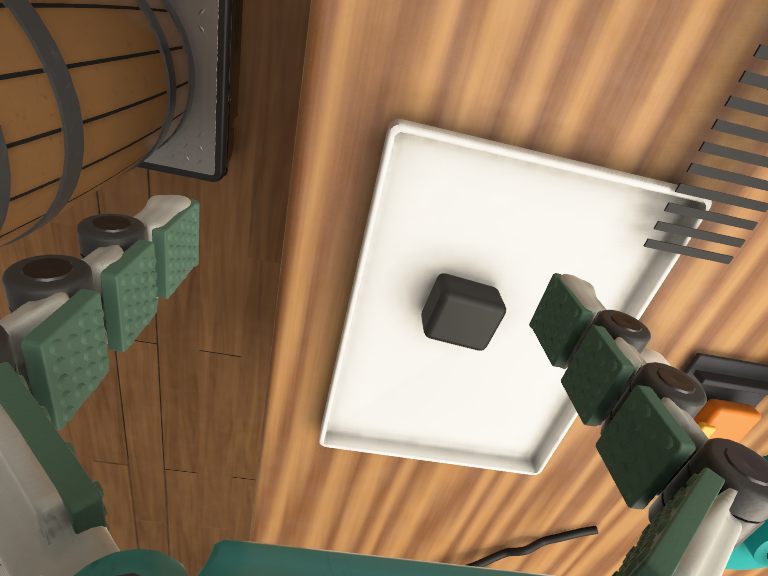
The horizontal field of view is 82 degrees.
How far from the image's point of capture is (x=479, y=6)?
344 millimetres

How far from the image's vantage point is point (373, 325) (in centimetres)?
49.4

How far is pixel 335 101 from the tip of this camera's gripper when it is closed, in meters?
0.277

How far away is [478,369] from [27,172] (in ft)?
1.737

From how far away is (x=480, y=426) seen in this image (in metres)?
0.581

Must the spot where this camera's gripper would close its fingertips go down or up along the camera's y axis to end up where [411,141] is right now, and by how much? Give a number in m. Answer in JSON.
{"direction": "up", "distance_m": 0.121}

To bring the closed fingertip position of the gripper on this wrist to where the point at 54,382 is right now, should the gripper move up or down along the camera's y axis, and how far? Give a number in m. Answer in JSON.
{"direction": "down", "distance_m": 0.024}

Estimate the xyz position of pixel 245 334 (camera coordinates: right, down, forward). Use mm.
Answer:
(-435, 146, 1400)

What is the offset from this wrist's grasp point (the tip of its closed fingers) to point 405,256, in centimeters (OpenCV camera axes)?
(2.4, -2.5, 30.0)

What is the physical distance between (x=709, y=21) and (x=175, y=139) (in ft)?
2.988

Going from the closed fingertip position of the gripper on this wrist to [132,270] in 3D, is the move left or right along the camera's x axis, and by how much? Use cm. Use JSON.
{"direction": "left", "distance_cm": 5.6}

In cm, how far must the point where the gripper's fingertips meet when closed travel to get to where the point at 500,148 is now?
26.8

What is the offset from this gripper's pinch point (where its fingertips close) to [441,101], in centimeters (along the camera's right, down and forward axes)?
(5.1, -15.2, 23.0)

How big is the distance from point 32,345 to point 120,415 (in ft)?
5.877

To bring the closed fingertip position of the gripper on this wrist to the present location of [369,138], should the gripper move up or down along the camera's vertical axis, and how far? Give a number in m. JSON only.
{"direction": "up", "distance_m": 0.125}

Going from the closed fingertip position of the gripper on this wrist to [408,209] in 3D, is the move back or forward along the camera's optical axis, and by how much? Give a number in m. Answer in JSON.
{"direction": "forward", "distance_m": 0.274}

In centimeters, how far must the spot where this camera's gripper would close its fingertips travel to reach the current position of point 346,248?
30.5

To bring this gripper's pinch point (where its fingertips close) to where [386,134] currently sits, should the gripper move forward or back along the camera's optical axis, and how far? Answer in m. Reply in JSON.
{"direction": "forward", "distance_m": 0.235}

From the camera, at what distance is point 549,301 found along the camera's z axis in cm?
15.0

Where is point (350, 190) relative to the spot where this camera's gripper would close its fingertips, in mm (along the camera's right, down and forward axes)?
(-29, -85, 269)
